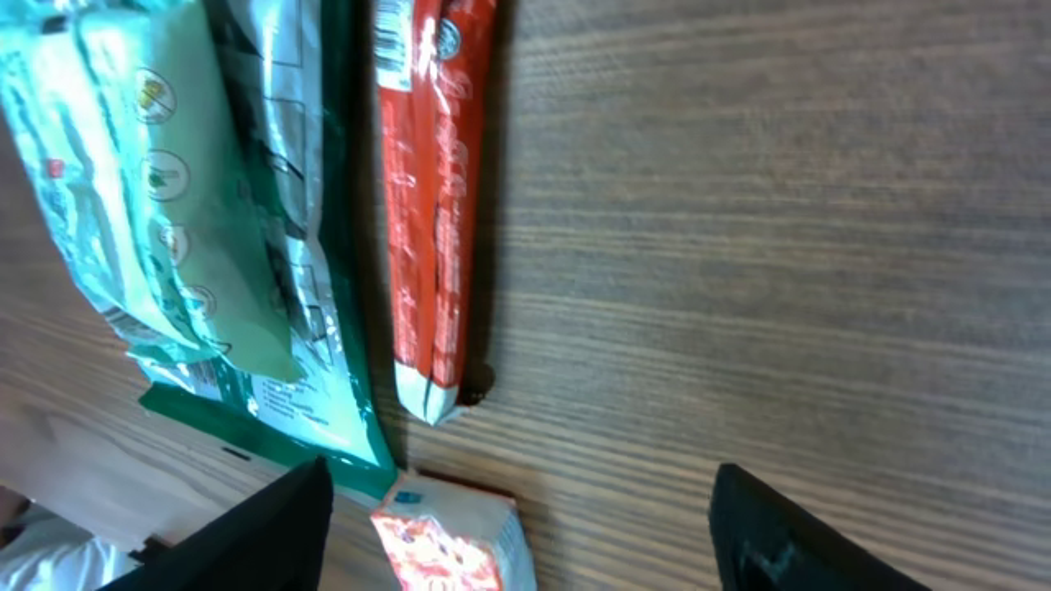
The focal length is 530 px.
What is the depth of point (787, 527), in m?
0.07
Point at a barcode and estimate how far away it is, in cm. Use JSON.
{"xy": [396, 81], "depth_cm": 12.7}
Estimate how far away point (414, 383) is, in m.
0.17
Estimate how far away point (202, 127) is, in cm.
13.8
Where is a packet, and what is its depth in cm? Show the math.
Pixel: (447, 524)
Endpoints: (378, 531), (523, 531)
Size in the image = 523 - 378 = 145 px
Actual size ≈ 5.4 cm
Distance from the camera = focal length × actual size / size in the image = 530 × 5.4 / 145 = 19.7 cm
